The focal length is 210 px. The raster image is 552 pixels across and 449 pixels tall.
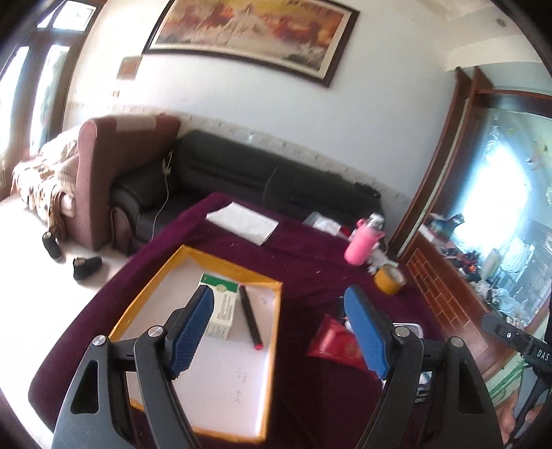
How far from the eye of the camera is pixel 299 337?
36.4 cm

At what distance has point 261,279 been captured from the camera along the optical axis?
42.4 centimetres

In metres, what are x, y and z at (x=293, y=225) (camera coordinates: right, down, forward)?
(0.060, -0.030, 0.779)

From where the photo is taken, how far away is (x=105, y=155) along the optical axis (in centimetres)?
85.2

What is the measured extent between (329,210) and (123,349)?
165.7 cm

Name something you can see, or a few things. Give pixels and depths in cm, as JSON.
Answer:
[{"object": "black marker", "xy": [250, 318], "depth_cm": 34.8}, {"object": "yellow-rimmed tray", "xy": [144, 300], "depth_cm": 28.1}]

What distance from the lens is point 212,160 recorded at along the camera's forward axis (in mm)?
1493

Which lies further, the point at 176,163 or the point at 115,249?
the point at 176,163

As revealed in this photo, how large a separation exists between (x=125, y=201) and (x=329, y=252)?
1196mm

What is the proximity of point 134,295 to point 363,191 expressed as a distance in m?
1.774

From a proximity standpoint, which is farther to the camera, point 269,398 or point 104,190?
point 104,190

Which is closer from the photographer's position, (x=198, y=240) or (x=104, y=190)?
(x=198, y=240)

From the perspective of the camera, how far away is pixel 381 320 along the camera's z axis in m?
0.079

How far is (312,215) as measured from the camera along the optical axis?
1.535 meters

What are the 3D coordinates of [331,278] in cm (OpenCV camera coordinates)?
(15.3, 12.6, 57.4)

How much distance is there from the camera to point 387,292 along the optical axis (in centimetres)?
60.6

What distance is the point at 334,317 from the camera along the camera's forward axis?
0.442 m

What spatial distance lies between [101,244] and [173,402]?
161.6 cm
